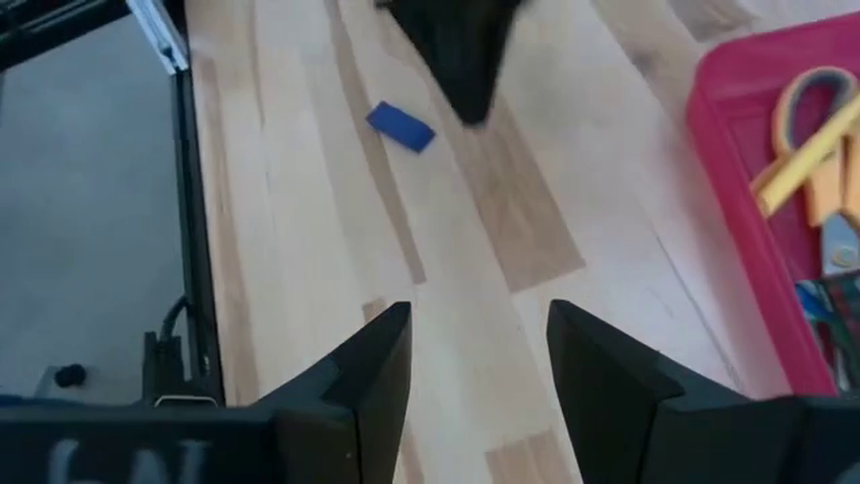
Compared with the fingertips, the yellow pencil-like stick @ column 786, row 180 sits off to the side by 7.1 in right.
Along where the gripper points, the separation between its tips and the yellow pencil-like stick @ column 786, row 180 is 5.2 in.
